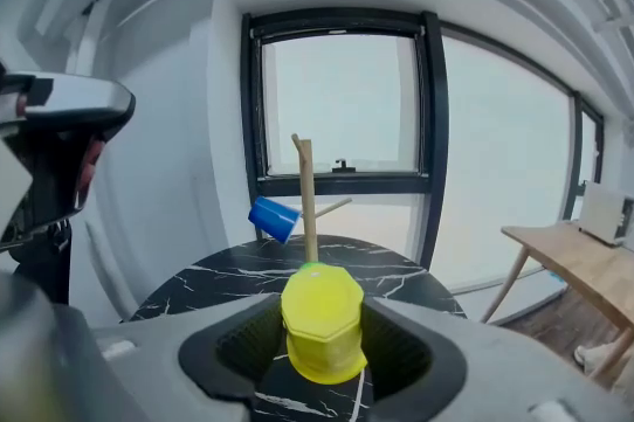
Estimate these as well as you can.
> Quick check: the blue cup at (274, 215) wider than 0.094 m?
No.
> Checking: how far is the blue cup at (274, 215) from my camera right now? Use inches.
Its depth is about 11.0 in.
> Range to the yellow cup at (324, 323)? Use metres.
It's roughly 0.094 m from the lens.
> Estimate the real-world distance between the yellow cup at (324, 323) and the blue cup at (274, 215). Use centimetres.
Just about 20.9 cm.
